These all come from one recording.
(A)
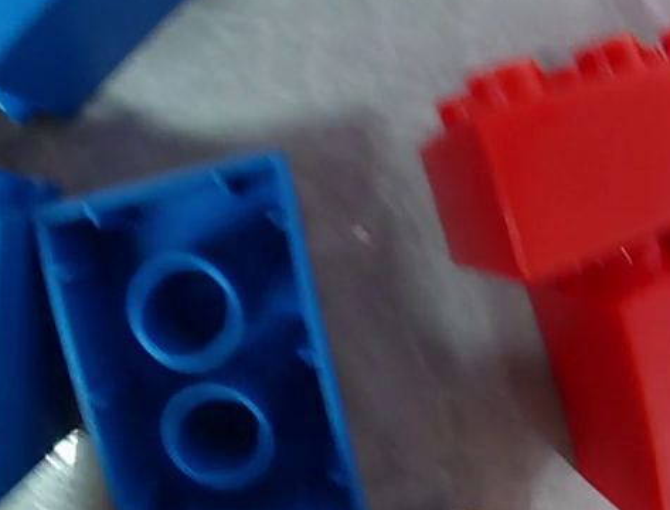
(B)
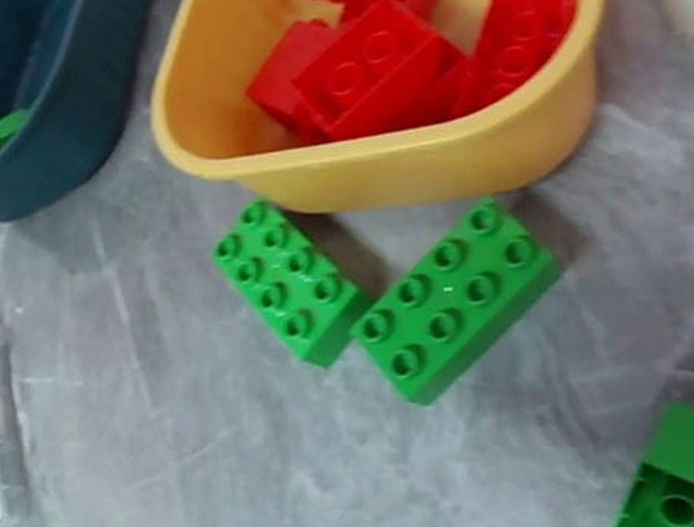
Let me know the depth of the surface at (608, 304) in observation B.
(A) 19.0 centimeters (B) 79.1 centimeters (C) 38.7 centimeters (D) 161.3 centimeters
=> (A) 19.0 centimeters
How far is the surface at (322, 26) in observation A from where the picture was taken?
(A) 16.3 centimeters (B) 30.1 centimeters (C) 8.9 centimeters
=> (C) 8.9 centimeters
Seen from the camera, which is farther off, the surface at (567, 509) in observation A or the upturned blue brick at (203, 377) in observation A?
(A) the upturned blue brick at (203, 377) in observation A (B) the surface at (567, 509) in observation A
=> (B) the surface at (567, 509) in observation A
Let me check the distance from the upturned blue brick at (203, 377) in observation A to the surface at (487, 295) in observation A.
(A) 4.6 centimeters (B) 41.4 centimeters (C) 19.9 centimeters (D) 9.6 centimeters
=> (A) 4.6 centimeters
